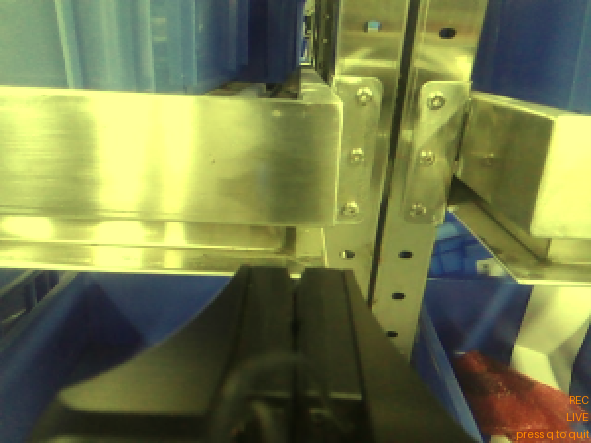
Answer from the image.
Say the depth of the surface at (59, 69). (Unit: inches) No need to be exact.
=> About 11 inches
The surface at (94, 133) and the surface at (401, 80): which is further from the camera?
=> The surface at (401, 80)
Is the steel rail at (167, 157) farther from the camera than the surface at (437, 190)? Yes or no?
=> No
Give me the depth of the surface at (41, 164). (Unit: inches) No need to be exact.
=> About 10 inches
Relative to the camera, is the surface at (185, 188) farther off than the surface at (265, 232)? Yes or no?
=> No
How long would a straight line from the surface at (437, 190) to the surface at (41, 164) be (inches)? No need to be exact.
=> About 11 inches
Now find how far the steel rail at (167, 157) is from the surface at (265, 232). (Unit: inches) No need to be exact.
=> About 3 inches
